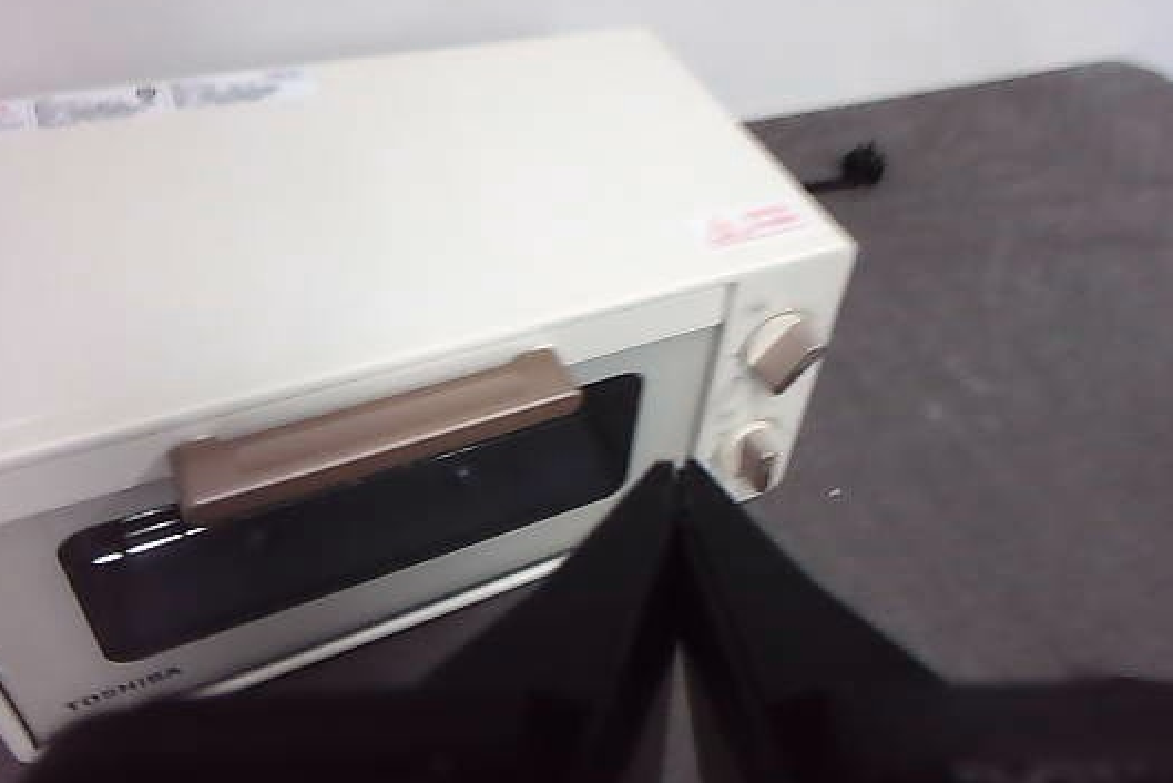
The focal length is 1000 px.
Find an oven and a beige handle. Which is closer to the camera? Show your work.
Oven: at (351, 225), depth ~ 39.9 cm
Beige handle: at (373, 435), depth ~ 33.9 cm
Comparison: 33.9 < 39.9
Closer: beige handle
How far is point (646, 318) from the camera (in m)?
0.399
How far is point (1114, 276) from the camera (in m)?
0.796
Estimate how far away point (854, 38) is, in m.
0.904
